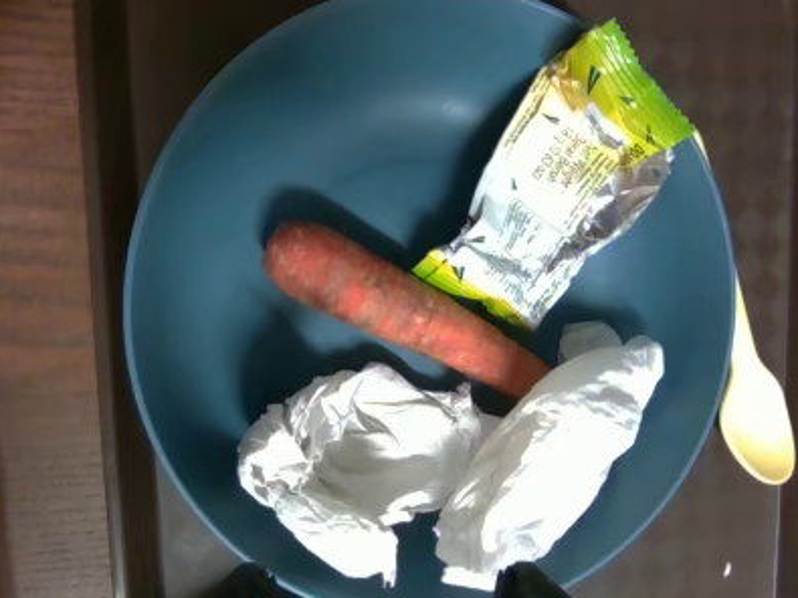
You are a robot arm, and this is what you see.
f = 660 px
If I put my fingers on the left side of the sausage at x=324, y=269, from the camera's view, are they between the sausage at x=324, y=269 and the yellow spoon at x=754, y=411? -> No
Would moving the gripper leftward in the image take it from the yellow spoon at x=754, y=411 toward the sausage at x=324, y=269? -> Yes
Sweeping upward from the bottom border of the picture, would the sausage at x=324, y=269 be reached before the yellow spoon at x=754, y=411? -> No
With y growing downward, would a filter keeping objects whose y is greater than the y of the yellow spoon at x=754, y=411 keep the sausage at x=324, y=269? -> No
